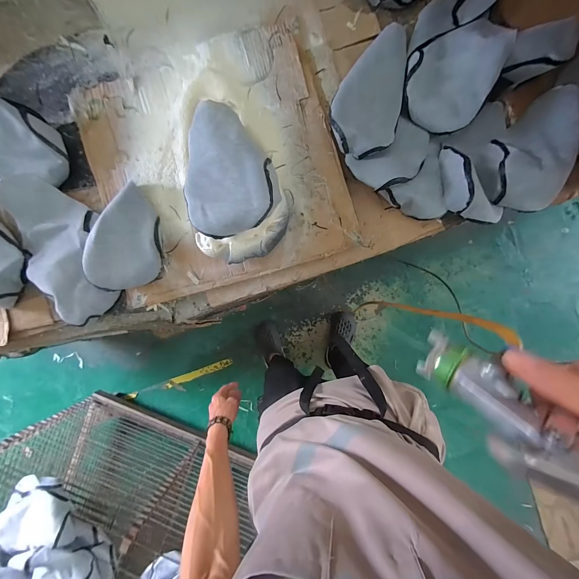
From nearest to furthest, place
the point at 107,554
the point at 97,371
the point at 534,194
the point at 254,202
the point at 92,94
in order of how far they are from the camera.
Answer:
the point at 254,202, the point at 534,194, the point at 92,94, the point at 107,554, the point at 97,371

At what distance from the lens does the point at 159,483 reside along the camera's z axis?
108.0cm

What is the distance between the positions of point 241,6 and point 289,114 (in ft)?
1.05

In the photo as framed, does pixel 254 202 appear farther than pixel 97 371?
No

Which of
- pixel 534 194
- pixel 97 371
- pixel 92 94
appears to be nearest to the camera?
pixel 534 194

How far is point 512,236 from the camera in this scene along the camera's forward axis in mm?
1389

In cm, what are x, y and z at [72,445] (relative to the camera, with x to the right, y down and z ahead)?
(-100.0, 71.6, 125.5)

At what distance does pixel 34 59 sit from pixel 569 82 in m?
1.32

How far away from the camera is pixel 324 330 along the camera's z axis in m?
1.43

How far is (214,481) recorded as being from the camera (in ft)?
1.51

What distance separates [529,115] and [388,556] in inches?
36.27

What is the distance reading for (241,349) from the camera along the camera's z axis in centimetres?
146.9

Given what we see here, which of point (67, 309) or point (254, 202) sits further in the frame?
point (67, 309)

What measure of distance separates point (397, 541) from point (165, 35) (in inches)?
41.39

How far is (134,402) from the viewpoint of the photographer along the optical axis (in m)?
1.50

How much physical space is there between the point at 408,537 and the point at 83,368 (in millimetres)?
1822

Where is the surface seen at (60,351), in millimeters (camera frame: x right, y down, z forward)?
(-1287, 347, 1536)

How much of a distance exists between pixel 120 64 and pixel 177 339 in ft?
3.92

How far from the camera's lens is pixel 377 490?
0.29 meters

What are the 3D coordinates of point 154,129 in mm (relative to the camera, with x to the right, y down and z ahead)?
(-331, -393, 669)

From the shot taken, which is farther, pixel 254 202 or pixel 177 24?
pixel 177 24

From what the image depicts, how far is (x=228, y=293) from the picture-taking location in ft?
2.31

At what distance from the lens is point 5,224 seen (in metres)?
0.70
